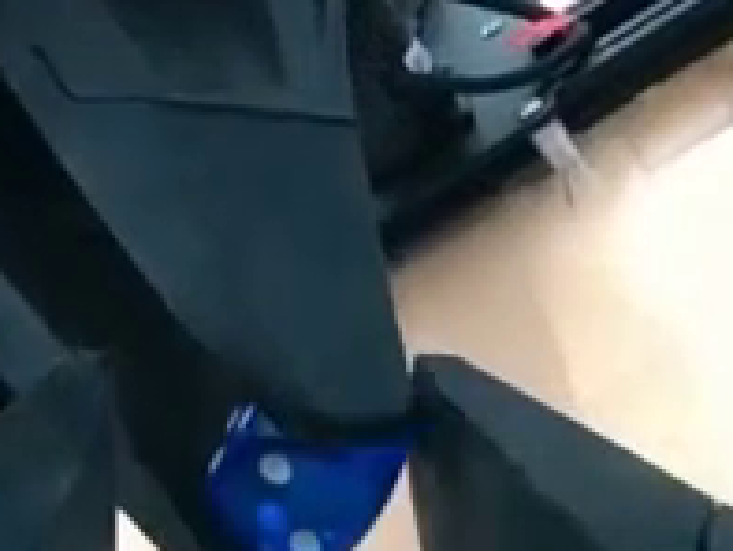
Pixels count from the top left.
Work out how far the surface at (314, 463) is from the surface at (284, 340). 0.011 metres
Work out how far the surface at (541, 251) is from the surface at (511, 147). 0.056 metres
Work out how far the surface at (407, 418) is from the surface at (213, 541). 0.021 metres
